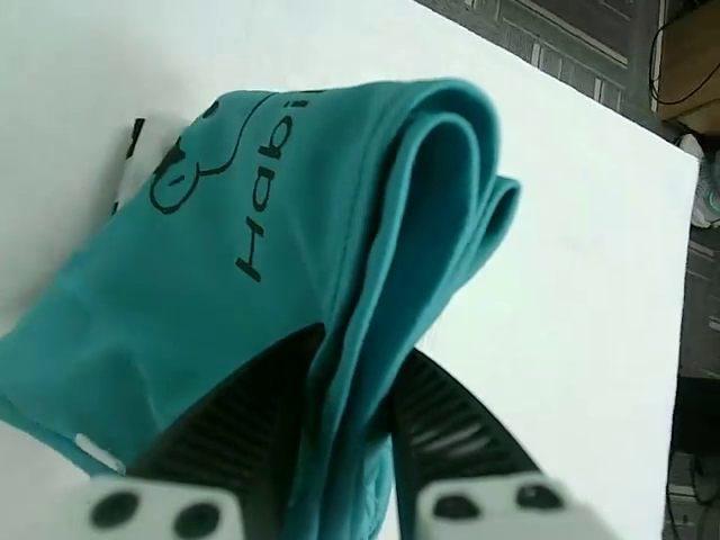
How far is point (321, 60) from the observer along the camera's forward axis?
1.012ft

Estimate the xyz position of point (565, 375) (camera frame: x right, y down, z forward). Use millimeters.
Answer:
(135, 73, 354)

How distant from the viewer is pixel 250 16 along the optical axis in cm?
29.4

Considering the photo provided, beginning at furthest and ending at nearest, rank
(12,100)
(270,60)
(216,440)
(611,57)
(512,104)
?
(611,57)
(512,104)
(270,60)
(12,100)
(216,440)

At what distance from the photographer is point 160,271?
202mm

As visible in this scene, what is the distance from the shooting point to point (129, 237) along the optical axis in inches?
8.38

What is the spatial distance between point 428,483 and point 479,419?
0.063 feet

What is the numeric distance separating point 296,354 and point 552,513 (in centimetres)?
6.5

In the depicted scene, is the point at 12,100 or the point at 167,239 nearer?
the point at 167,239

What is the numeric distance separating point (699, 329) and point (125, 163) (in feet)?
5.654

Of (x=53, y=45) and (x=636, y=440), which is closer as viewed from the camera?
(x=53, y=45)

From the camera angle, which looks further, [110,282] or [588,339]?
[588,339]

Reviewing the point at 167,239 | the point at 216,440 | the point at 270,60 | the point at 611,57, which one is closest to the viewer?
the point at 216,440

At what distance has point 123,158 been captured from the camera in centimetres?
25.6

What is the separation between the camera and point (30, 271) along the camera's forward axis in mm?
234

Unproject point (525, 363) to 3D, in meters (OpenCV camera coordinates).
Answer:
(0.104, 0.063, 0.342)

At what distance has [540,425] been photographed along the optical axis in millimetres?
340

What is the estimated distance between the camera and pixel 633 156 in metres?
0.406

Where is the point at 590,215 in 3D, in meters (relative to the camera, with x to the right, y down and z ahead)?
(0.163, -0.041, 0.381)

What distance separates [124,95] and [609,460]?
38.4 centimetres

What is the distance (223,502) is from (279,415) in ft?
0.087

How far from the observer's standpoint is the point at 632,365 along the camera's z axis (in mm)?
380

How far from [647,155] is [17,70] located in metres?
0.428
